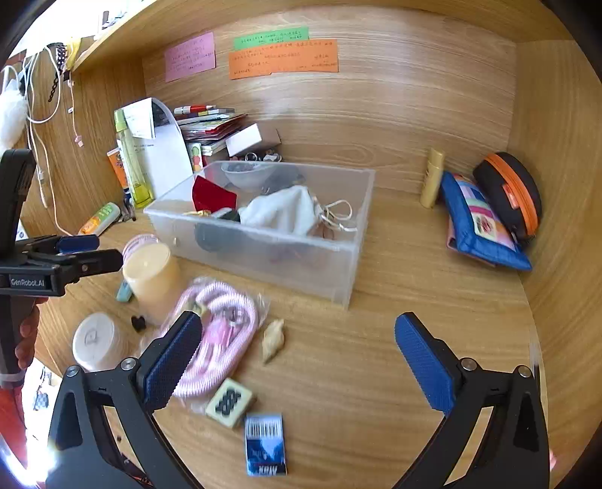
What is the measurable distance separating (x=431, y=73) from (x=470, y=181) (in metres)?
0.188

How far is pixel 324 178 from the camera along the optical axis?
1.006 ft

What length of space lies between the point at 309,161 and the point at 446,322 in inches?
14.06

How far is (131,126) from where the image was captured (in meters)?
0.309

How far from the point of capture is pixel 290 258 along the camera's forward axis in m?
0.202

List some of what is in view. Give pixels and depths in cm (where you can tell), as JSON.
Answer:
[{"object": "blue pouch", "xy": [478, 226], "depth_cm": 21.2}, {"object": "shell", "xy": [274, 339], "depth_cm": 18.2}, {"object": "bagged pink cord", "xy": [226, 331]}, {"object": "patterned tile", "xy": [230, 403], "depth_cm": 13.7}, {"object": "clear plastic bin", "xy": [263, 256]}, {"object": "yellow tube", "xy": [433, 182], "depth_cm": 31.6}]

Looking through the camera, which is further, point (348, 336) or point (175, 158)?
point (175, 158)

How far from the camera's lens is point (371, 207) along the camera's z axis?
0.358 m

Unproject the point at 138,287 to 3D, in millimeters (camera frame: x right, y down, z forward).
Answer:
(-140, 32, 169)

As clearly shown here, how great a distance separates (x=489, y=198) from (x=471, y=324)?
0.178m

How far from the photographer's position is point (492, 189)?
8.81 inches

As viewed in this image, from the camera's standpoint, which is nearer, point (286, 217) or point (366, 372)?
point (366, 372)

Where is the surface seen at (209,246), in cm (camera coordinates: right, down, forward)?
(-9.5, -0.5, 24.0)

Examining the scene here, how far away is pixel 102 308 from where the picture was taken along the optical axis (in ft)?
0.708

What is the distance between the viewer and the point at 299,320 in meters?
0.211

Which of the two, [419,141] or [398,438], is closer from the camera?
[398,438]

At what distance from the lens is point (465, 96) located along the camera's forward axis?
240mm

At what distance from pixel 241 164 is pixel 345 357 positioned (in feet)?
1.004
